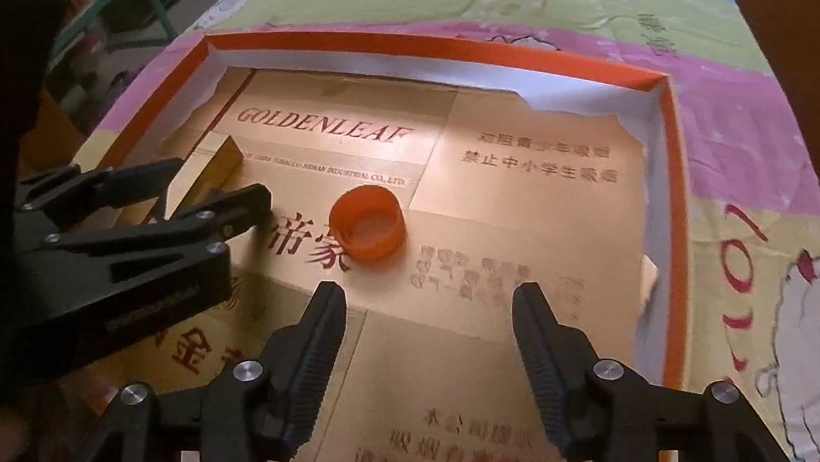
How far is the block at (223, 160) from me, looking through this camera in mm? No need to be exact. The depth is 196mm.
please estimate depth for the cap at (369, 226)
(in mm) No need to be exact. Somewhere near 168mm.
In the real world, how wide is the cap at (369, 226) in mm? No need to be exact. 30mm wide.
